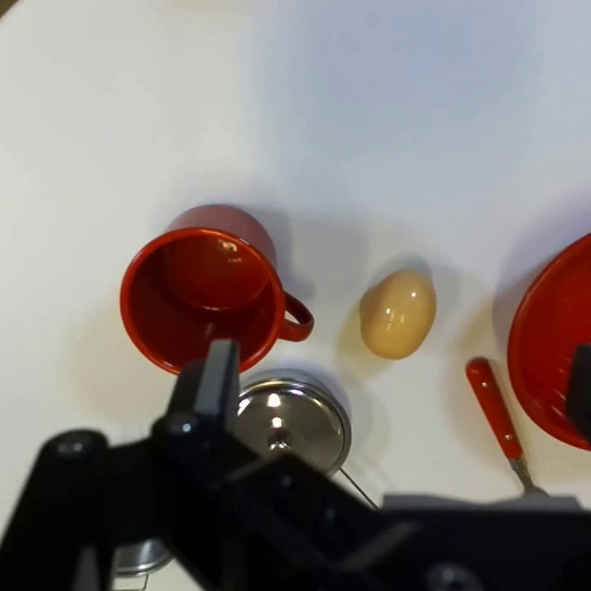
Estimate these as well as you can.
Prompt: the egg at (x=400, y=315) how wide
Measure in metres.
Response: 0.058

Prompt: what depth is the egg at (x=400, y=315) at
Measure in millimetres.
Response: 382

